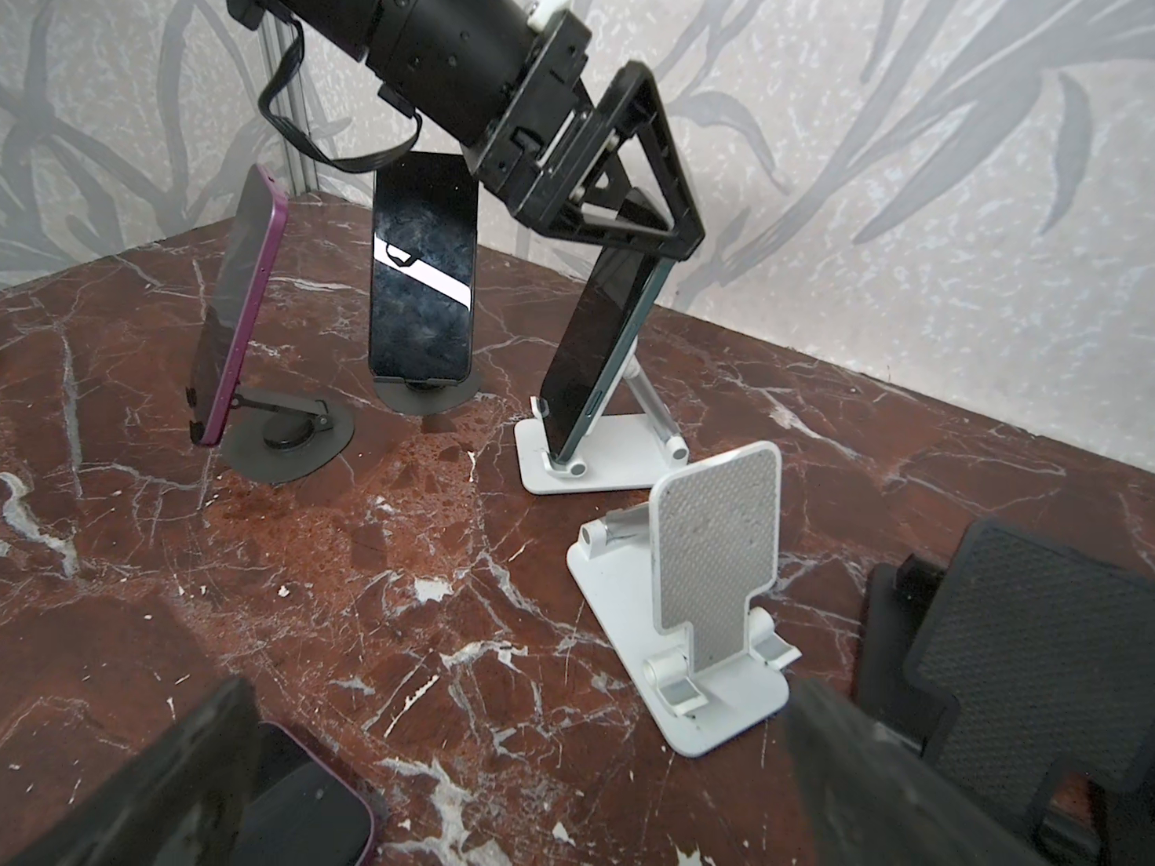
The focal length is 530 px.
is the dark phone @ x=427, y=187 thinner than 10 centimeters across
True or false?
true
